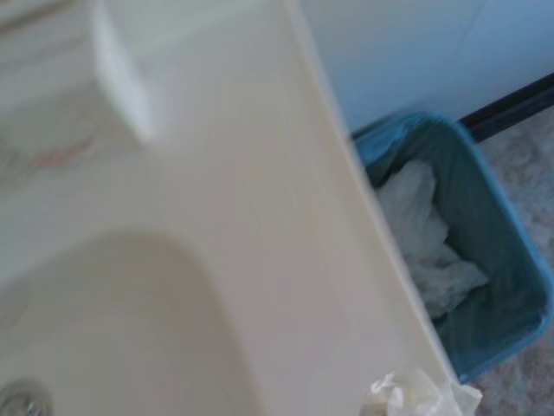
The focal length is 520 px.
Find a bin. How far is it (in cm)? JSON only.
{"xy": [512, 251], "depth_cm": 82.0}
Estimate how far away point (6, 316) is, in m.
0.442
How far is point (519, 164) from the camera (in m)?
1.229
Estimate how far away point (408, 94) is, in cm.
78.1
